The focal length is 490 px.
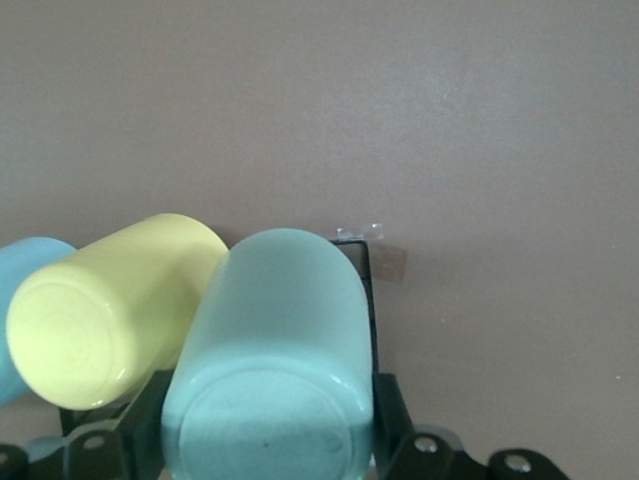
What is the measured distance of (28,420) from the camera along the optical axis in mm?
363

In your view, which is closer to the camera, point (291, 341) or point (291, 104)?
point (291, 341)

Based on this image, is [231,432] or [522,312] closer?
[231,432]

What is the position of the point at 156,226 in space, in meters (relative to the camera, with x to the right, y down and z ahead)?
(-0.080, -0.007, 0.235)

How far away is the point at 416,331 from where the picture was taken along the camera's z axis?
33.5cm

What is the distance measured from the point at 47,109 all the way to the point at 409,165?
25.7 centimetres

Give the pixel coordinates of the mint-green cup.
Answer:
[270, 398]

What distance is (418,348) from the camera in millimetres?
337

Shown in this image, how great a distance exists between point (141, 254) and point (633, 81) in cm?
31.2

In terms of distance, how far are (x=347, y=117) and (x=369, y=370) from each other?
0.21 metres

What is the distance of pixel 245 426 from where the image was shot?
121 mm

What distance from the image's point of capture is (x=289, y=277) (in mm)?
160

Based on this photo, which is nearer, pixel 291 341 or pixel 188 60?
pixel 291 341

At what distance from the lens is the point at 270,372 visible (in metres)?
0.12

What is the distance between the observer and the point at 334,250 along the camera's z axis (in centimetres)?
19.9

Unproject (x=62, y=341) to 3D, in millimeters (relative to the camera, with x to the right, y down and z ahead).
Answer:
(-95, 37, 177)

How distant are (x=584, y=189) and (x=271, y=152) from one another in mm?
207

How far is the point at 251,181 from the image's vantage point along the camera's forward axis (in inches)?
13.02
